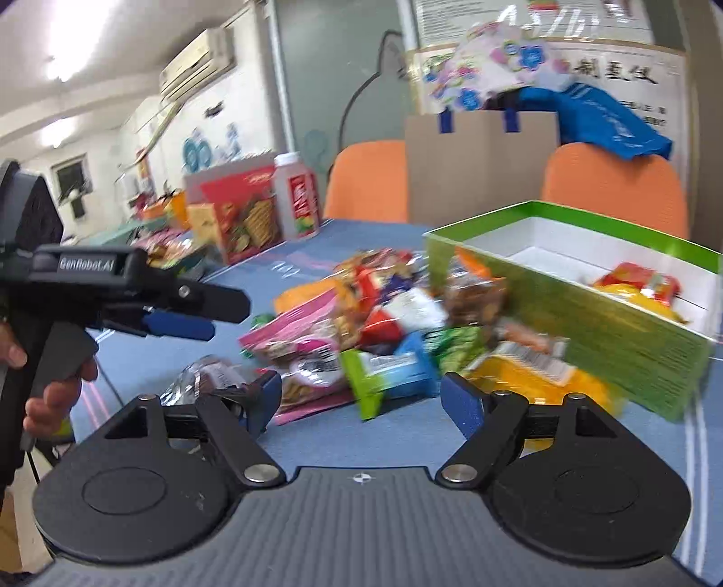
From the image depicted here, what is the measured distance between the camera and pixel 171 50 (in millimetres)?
1415

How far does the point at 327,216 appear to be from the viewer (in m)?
1.14

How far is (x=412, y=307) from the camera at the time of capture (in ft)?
0.79

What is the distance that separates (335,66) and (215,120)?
3.289 feet

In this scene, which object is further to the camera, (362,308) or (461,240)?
(461,240)

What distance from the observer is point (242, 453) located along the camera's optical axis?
0.06 m

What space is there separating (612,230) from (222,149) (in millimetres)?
2066

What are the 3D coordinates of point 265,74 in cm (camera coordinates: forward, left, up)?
(133.8, 48.9, 106.9)

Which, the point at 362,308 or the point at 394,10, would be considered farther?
the point at 394,10

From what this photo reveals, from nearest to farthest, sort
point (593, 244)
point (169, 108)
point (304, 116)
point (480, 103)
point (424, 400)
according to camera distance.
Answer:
point (424, 400)
point (593, 244)
point (480, 103)
point (304, 116)
point (169, 108)

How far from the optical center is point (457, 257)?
0.884 feet

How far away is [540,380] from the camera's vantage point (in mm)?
168

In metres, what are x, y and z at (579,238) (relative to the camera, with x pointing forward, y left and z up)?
(0.355, -0.267, 0.068)

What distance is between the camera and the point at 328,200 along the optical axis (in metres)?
1.13

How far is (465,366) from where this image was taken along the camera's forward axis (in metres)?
0.21

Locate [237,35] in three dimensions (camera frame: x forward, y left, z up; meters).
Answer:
(1.320, 0.689, 1.387)

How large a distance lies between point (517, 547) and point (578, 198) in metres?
0.72

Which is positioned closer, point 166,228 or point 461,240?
point 461,240

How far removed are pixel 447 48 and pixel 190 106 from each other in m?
1.81

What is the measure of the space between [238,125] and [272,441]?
1.88 metres

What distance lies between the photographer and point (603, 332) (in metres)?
0.18

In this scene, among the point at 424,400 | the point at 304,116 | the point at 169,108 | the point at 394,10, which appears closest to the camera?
the point at 424,400

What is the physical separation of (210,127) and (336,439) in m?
2.18
